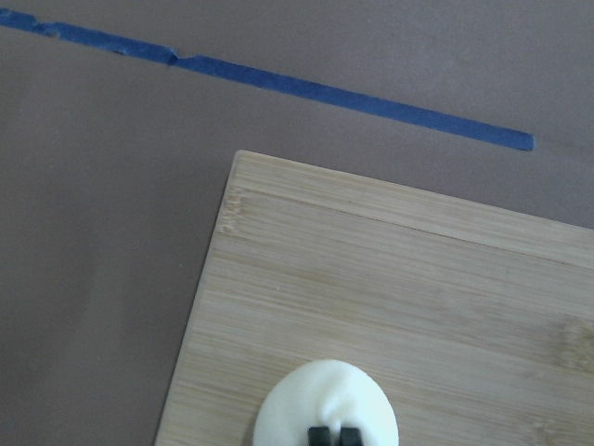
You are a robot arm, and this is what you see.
What's the range from the camera to point x=574, y=296 (centimetres)?
Answer: 19.6
the depth at point x=400, y=355 (centimetres)?
Answer: 18.9
Give the depth of point x=338, y=340 relative to the camera. Use centimetres.
Answer: 19.0
